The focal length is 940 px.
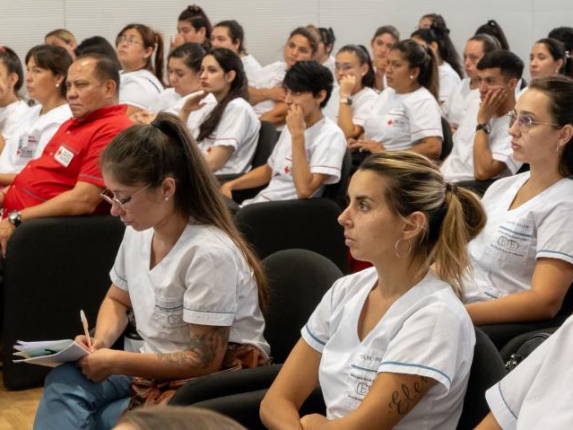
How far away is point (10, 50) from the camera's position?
552 cm

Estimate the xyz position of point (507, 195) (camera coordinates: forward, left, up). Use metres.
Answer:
(2.86, -0.68, 0.06)

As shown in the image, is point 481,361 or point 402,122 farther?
point 402,122

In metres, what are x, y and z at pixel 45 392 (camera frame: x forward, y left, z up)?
(2.34, 0.60, -0.44)

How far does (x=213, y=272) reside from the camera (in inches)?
90.1

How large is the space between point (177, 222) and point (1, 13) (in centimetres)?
580

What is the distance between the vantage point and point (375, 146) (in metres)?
5.13

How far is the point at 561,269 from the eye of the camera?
2.54 m

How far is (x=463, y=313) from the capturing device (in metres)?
1.88

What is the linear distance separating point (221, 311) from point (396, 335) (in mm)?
551

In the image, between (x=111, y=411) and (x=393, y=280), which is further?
(x=111, y=411)

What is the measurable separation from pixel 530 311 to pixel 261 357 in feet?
2.41

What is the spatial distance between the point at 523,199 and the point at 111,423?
52.8 inches

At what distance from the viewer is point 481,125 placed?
4087mm

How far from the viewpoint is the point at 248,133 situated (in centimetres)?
502

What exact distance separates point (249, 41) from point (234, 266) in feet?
21.2

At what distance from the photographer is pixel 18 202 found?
3800 mm

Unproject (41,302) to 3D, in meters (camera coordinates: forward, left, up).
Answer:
(3.55, 0.92, -0.33)

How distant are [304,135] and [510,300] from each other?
1981 millimetres

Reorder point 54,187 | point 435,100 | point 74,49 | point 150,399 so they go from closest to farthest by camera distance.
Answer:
point 150,399 → point 54,187 → point 435,100 → point 74,49

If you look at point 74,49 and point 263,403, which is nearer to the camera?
point 263,403

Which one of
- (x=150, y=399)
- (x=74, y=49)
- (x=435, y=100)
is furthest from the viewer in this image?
(x=74, y=49)

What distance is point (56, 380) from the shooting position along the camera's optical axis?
233 centimetres
